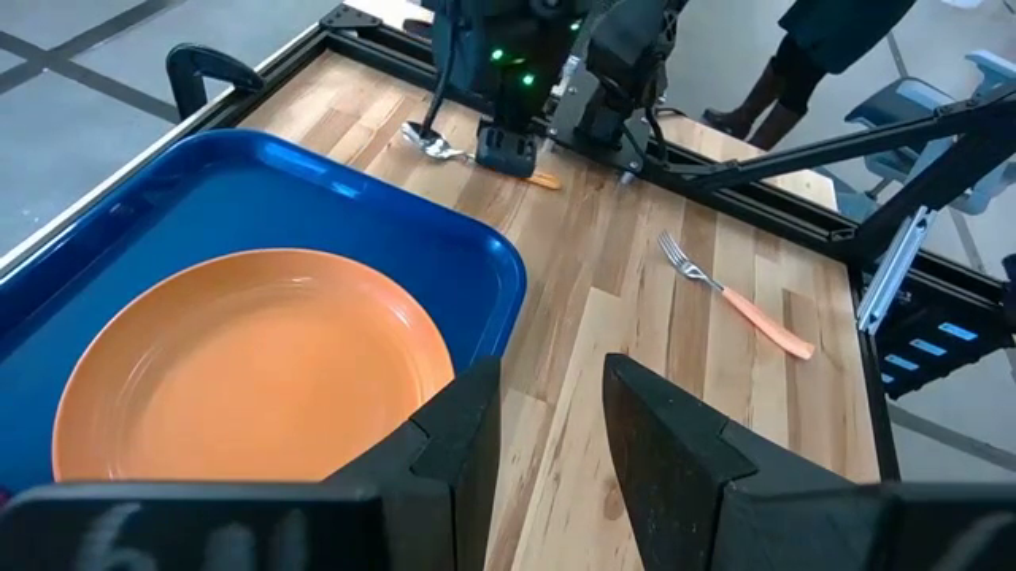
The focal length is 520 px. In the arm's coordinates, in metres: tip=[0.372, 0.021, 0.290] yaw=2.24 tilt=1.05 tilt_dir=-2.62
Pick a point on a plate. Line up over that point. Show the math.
Plate: at (238, 373)
Spot straight below the gripper: below the picture
Gap right in the picture ≈ -0.154 m
Gap up in the picture ≈ 0.141 m
Picture right, in the arm's axes = (cos(yaw), sin(yaw)) = (cos(2.24), sin(2.24)) = (-0.620, 0.784)
Picture up, in the arm's axes = (-sin(yaw), cos(yaw)) = (-0.784, -0.620)
Move = gap right × picture right + gap up × picture up = -0.154 × (-0.620, 0.784) + 0.141 × (-0.784, -0.620) = (-0.015, -0.208) m
Target = tip + move = (0.372, 0.021) + (-0.015, -0.208) = (0.357, -0.187) m
Distance to move = √((-0.015)² + (-0.208)²) = 0.209 m
Lined up before the move (within 0.02 m)? 0.209 ≥ 0.02, so no
